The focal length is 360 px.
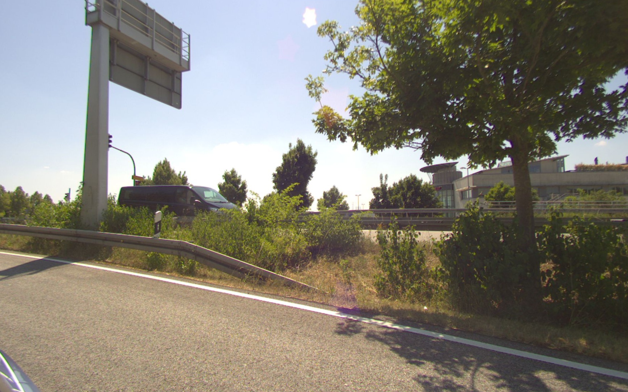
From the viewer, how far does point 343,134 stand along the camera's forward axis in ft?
19.0

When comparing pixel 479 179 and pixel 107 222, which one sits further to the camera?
pixel 479 179

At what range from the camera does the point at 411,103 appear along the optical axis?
16.5 feet

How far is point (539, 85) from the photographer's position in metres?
5.24

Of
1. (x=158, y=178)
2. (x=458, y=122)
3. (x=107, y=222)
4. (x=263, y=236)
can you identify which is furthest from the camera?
(x=158, y=178)

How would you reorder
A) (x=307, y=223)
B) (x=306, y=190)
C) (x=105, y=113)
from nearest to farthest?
1. (x=307, y=223)
2. (x=105, y=113)
3. (x=306, y=190)

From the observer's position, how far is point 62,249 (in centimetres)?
936

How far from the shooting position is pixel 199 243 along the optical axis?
862cm

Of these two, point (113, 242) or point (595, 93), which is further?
point (113, 242)

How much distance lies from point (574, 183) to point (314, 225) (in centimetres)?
8125

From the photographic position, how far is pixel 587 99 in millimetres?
5282

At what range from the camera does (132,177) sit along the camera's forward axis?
104 feet

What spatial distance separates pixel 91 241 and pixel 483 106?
9.12 meters

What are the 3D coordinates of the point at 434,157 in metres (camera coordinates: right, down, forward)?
(1.80, -0.56, 5.55)

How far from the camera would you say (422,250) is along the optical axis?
7.52 meters

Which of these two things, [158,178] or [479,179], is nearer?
[158,178]

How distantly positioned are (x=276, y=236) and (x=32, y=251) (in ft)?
23.2

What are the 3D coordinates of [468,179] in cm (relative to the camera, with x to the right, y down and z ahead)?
(3168, -336, 7623)

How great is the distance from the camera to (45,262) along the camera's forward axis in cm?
817

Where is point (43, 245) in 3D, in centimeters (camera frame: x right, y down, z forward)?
(-750, 134, 974)

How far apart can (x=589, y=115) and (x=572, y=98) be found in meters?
0.34

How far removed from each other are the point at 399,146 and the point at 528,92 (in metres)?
2.34

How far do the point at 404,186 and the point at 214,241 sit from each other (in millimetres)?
39572
